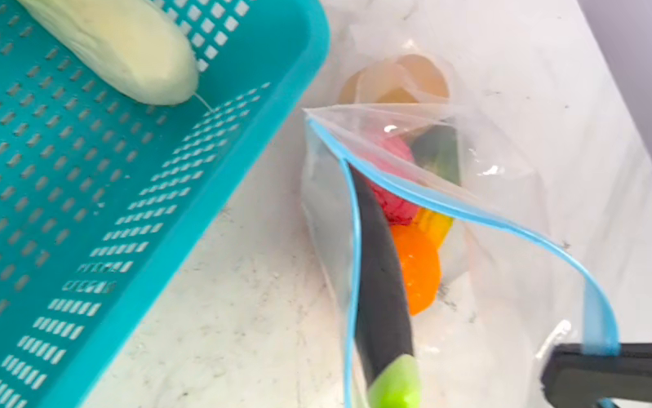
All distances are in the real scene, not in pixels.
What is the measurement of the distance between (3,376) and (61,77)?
0.535ft

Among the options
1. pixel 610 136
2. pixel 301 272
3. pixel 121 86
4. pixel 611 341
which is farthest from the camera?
pixel 610 136

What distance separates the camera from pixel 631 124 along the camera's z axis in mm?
622

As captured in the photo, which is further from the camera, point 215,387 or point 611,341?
point 215,387

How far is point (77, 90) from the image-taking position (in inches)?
12.94

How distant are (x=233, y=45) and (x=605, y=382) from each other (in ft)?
0.834

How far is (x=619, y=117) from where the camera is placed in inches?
24.12

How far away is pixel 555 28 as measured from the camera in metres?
0.594

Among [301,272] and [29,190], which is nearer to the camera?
[29,190]

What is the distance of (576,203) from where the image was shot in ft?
1.771

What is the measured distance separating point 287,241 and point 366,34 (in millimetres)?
186

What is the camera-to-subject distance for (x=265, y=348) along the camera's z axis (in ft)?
1.162

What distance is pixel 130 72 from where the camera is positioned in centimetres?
31.1

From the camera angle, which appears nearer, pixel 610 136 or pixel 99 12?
pixel 99 12

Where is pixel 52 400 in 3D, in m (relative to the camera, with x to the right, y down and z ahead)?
(-0.102, 0.068, 0.204)

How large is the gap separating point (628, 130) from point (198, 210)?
21.37 inches

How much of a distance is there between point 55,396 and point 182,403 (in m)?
0.126

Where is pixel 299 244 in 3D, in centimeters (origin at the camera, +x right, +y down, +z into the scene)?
(-1.9, 2.5, 38.4)

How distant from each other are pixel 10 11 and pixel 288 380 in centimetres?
27.2

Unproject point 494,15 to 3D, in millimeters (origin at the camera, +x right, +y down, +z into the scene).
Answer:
(167, -177, 548)

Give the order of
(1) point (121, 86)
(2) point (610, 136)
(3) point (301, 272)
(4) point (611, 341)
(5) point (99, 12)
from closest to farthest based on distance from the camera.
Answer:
(4) point (611, 341)
(5) point (99, 12)
(1) point (121, 86)
(3) point (301, 272)
(2) point (610, 136)

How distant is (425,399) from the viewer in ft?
1.326

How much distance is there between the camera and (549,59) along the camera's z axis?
0.577m
